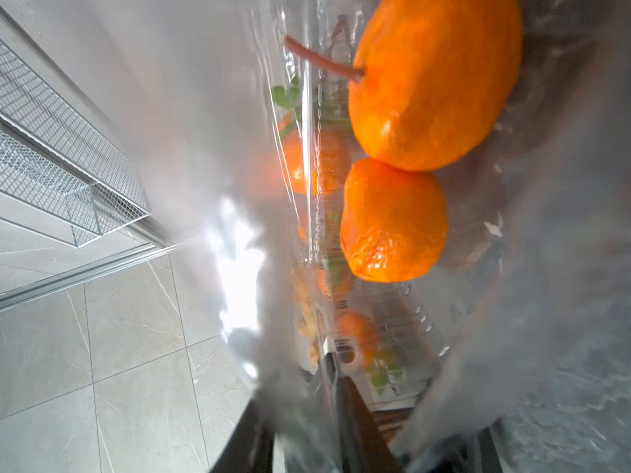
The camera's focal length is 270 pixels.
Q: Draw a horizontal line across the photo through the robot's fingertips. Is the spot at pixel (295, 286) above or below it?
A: In the photo, the spot at pixel (295, 286) is above the robot's fingertips.
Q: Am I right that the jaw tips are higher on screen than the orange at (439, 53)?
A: No.
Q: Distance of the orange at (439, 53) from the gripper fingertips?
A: 106 millimeters from the fingertips.
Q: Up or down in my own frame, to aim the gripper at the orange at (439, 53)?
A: You'd move up.
